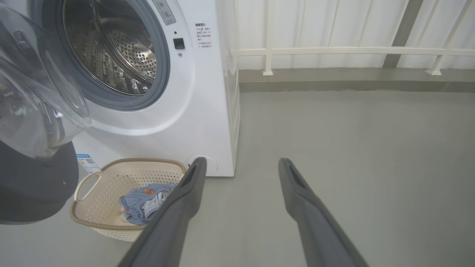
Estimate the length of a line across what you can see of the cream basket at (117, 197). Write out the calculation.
Real size ≈ 22.2 cm
Opposite edges: (94, 229), (146, 158)
Apparent size = sqrt((146 - 94)^2 + (229 - 158)^2) = 88 px
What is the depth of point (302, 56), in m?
1.22
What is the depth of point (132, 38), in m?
0.63
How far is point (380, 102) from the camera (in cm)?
96.3
